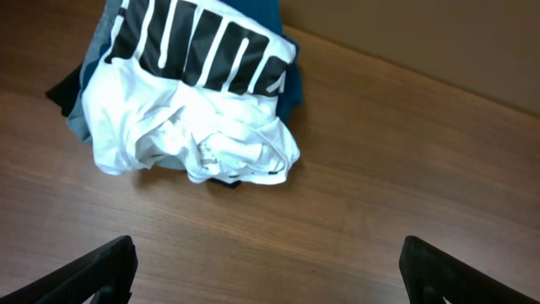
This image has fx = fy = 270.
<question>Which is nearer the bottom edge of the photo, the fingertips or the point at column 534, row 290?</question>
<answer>the point at column 534, row 290</answer>
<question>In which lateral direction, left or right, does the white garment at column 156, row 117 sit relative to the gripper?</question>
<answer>left</answer>
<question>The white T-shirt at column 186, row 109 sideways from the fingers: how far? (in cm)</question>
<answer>9.1 cm to the left</answer>
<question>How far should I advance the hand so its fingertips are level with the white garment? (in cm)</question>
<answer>about 19.8 cm</answer>
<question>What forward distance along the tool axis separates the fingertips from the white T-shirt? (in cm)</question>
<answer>about 21.9 cm</answer>
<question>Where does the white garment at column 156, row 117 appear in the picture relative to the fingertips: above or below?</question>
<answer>above</answer>
